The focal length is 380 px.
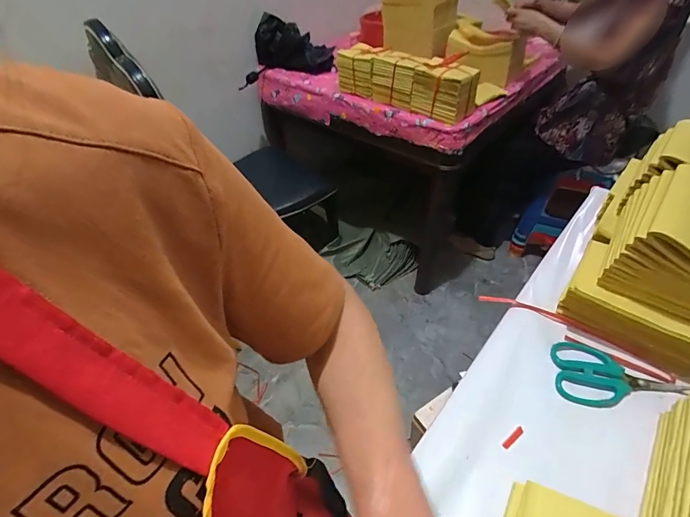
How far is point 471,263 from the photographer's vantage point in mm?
1954

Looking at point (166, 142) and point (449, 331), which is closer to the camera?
point (166, 142)

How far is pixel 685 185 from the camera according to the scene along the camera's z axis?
0.521 metres

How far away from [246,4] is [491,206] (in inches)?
58.61

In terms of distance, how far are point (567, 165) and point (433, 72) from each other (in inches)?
29.38

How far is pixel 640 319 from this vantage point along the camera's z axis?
0.484 m

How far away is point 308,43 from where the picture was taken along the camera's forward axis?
1.627 m

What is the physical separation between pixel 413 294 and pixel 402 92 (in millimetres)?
909

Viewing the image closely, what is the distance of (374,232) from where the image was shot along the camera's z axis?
197.0 cm

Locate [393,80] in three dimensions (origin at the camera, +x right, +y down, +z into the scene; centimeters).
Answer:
(16.6, -60.5, 129.6)

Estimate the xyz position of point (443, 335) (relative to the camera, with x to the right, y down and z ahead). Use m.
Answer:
(0.409, 0.323, 1.590)

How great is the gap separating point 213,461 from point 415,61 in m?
1.328

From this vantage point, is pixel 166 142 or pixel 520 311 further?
pixel 520 311

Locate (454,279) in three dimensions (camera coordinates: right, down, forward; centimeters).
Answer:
(54.3, 10.6, 187.9)

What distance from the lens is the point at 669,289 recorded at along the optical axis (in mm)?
447

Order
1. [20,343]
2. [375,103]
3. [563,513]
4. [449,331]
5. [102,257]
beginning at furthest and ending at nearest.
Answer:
[449,331] > [375,103] > [563,513] > [102,257] > [20,343]

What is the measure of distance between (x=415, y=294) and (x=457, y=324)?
0.880ft

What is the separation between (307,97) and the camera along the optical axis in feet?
5.186

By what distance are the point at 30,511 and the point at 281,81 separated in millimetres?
1751

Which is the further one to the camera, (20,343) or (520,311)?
(520,311)

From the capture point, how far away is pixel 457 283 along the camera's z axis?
188.0cm

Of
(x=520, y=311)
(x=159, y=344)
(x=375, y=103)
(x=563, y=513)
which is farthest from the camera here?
(x=375, y=103)

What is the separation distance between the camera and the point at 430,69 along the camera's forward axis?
1.221 m
